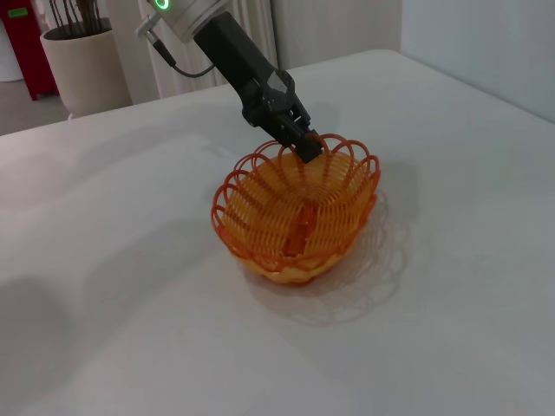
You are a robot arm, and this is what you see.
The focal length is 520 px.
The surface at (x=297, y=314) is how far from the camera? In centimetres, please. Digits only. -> 34.8
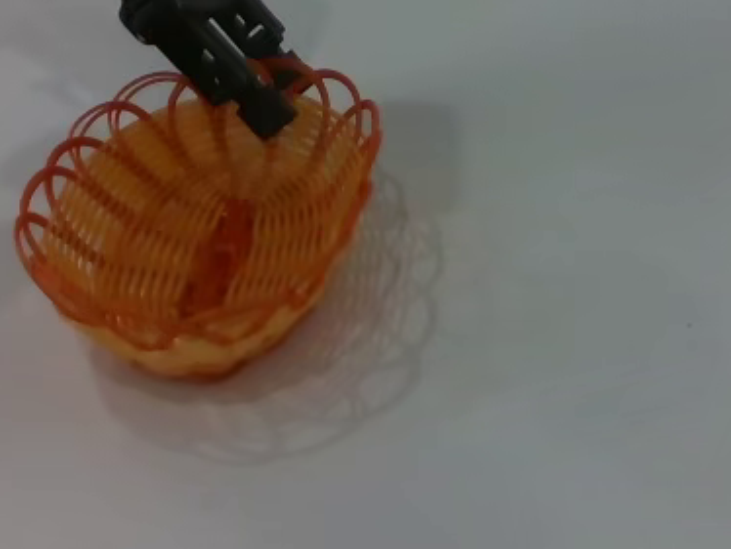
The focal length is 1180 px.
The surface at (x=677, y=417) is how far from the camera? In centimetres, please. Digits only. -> 36.3
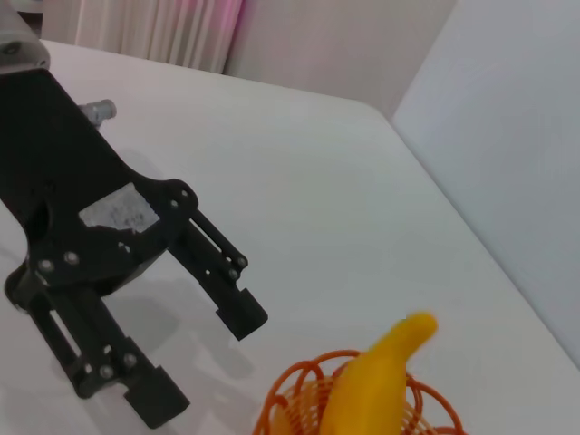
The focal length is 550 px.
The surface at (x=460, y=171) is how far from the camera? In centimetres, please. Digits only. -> 53.9
